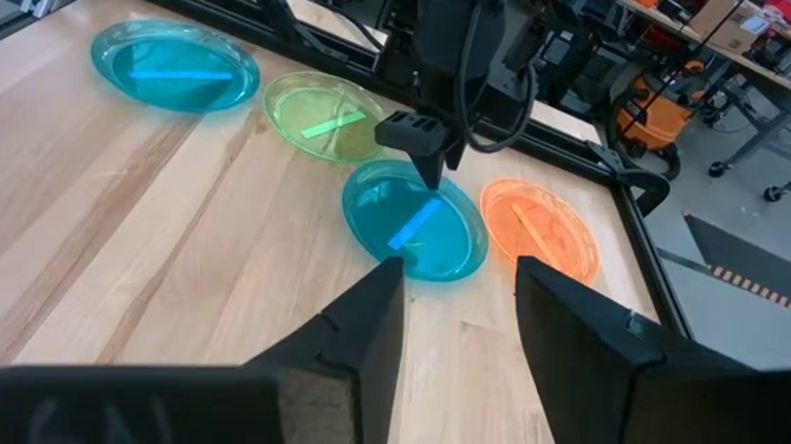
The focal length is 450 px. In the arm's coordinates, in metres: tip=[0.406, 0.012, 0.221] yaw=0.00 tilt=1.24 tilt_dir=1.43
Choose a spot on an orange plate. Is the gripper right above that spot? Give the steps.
Orange plate: pixel (537, 228)
Spot straight below the gripper: below the image
Gap right in the image ≈ 0.233 m
Gap up in the image ≈ 0.306 m
Image right, in the arm's axes = (cos(yaw), sin(yaw)) = (cos(0.00), sin(0.00)) = (1.000, 0.000)
Image up, in the arm's axes = (-sin(yaw), cos(yaw)) = (0.000, 1.000)
Move = gap right · image right + gap up · image up = 0.233 · (1.000, 0.000) + 0.306 · (0.000, 1.000) = (0.233, 0.306) m
Goal = tip + move = (0.406, 0.012) + (0.233, 0.306) = (0.639, 0.318) m
Length of the move = √(0.233² + 0.306²) = 0.385 m
Lined up (within 0.02 m)? 0.385 ≥ 0.02, so no
